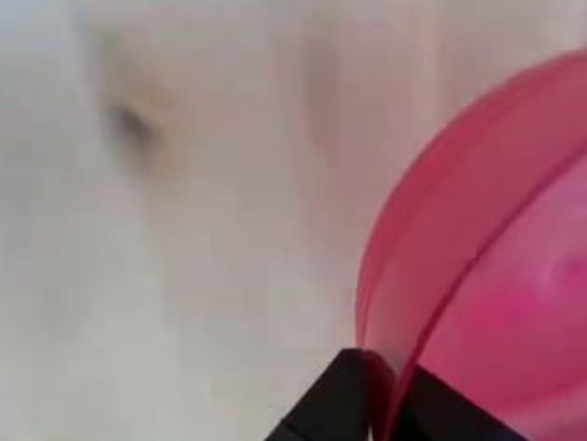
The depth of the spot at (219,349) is 20.3 centimeters.
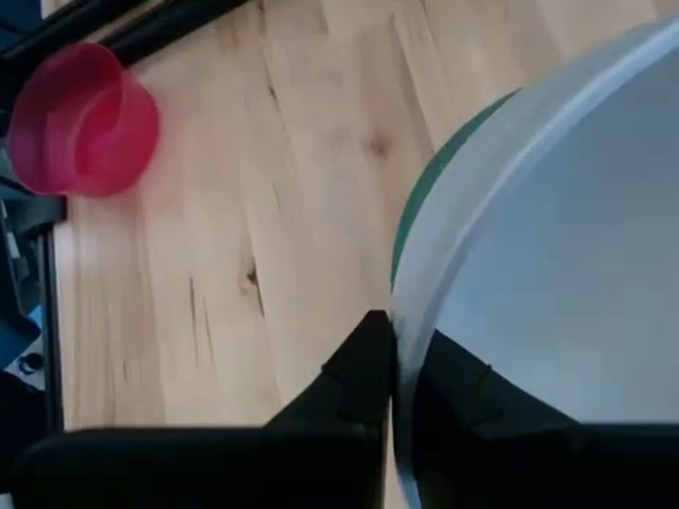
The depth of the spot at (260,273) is 29.8 centimeters.
